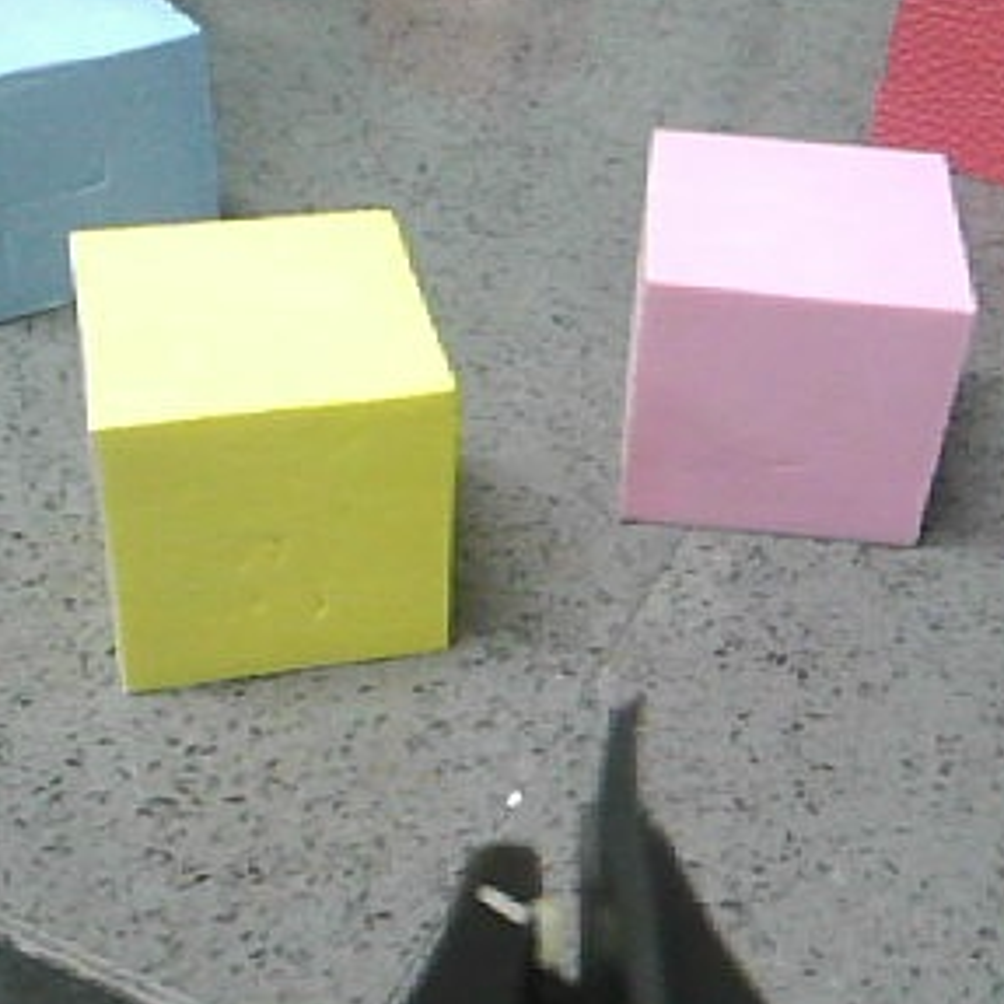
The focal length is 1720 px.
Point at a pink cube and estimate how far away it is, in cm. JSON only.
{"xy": [806, 278], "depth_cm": 32.5}
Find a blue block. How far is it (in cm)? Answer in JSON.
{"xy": [36, 92], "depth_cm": 37.2}
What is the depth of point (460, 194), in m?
0.459
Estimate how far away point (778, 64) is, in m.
0.532
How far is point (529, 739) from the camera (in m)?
0.311
